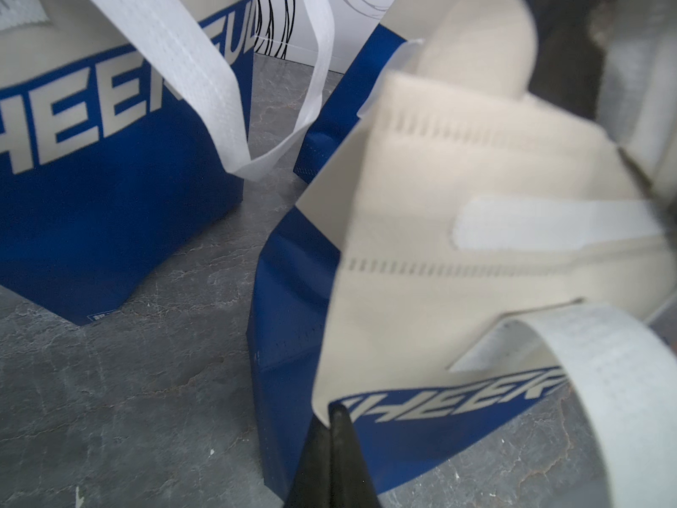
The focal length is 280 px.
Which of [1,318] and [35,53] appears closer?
[35,53]

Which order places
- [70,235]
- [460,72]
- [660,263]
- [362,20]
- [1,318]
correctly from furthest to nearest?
[362,20]
[1,318]
[70,235]
[660,263]
[460,72]

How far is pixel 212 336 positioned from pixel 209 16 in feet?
0.713

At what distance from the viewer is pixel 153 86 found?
13.8 centimetres

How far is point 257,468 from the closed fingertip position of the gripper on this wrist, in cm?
17.3

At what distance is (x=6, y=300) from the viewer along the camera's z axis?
211 mm

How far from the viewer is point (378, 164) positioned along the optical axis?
0.147 feet

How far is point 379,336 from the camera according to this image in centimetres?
6.6

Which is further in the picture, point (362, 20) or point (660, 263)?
point (362, 20)

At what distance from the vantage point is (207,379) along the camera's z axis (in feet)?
0.765

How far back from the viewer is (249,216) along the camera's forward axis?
0.321 metres

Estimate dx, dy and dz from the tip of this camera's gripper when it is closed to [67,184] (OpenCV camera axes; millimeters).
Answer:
(-122, -81, 32)

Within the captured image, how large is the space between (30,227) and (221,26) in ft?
0.444

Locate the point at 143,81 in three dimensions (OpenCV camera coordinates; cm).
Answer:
(-9.3, -7.7, 13.2)

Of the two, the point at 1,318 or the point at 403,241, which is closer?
the point at 403,241

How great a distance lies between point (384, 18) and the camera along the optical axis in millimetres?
200

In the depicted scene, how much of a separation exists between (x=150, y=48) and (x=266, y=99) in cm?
39.5

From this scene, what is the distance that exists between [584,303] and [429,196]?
5.2 centimetres

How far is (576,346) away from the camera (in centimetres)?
6.1

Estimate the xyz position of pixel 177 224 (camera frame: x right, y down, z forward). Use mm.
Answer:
(-125, -21, 216)

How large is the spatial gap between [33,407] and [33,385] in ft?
0.047

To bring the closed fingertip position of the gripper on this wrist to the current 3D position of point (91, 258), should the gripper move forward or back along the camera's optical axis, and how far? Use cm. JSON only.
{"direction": "forward", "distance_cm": 6.9}

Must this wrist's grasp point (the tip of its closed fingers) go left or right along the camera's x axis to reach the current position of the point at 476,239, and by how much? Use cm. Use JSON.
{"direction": "right", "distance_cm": 2.9}

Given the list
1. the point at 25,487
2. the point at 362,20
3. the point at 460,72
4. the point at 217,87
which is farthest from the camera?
the point at 362,20

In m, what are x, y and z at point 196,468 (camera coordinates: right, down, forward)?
(-0.105, 0.149, 0.205)

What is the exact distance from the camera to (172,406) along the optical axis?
217mm

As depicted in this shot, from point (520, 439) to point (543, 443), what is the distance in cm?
3.3
